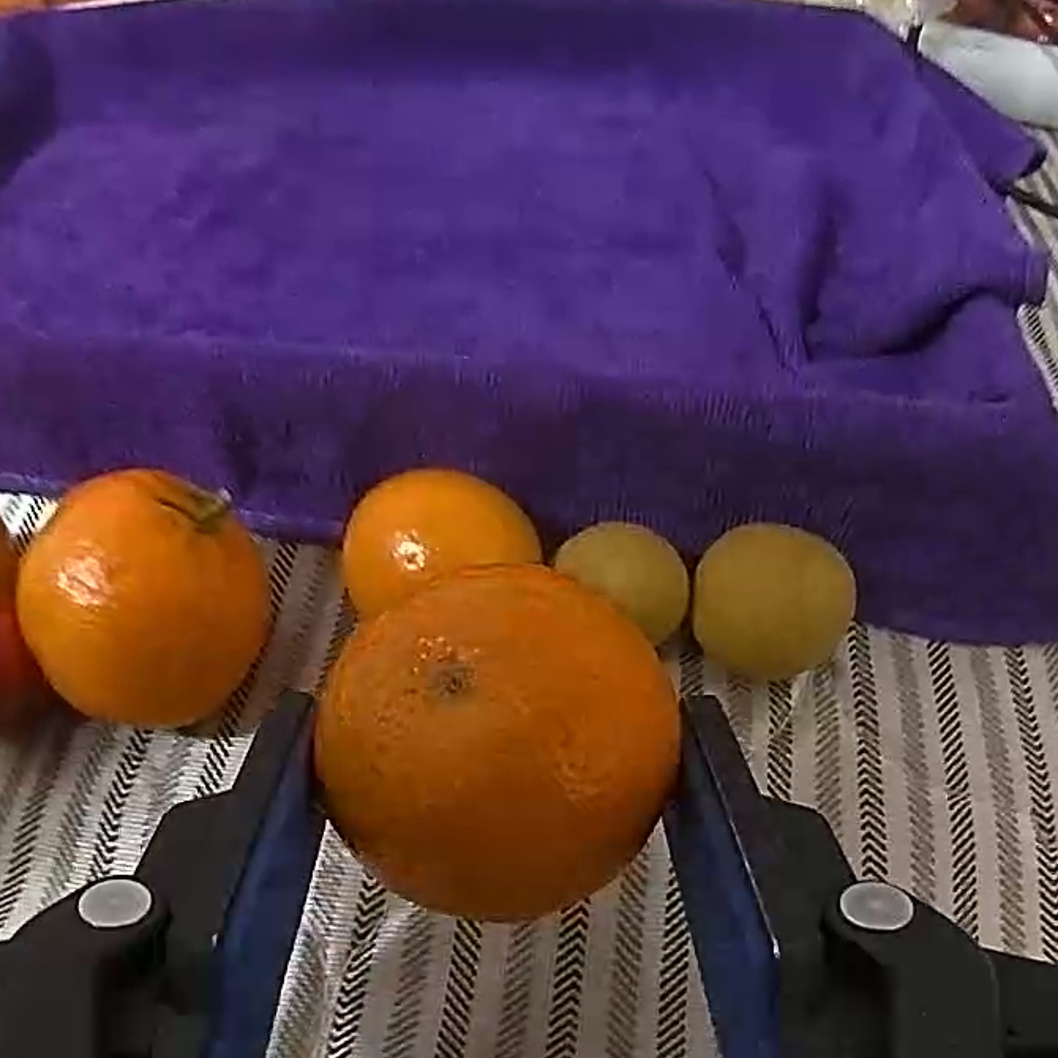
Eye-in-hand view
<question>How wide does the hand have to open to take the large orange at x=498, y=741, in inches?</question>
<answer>1.5 in.</answer>
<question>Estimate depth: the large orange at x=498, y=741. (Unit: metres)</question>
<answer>0.095 m.</answer>
